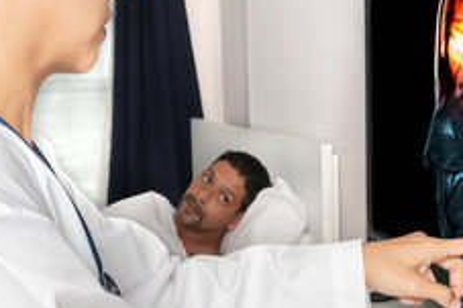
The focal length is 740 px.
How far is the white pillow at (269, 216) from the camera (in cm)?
186.7
